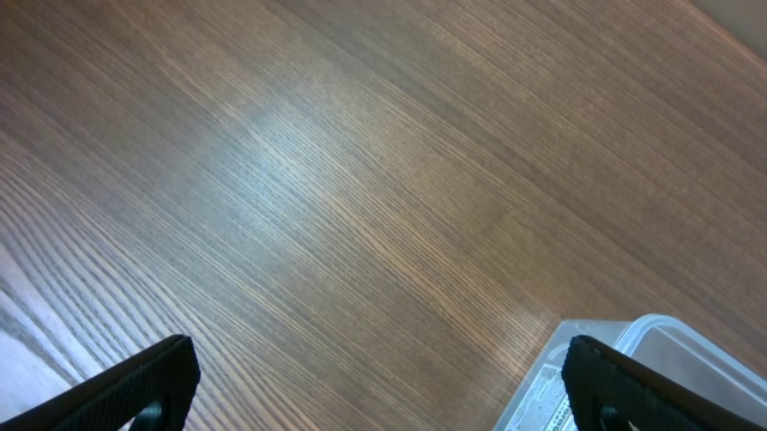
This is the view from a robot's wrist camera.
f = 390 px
[request] For the next grasp on the container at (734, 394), shift left or shift right?
[reply] right
[request] In its own camera frame, must the tool tip rise or drop to point straight at the container?
[reply] down
[request] how far in front of the tool tip is the container, along the approach
A rough figure will do.
[reply] about 147 millimetres
